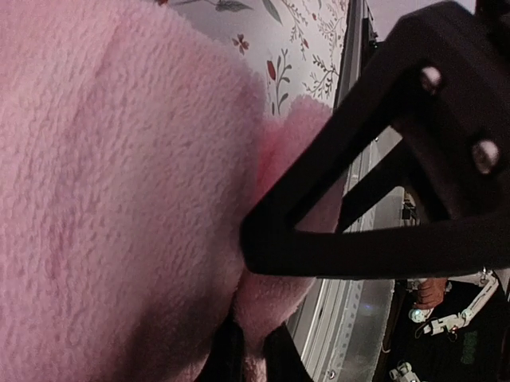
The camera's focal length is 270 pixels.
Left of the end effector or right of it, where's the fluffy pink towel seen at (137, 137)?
left
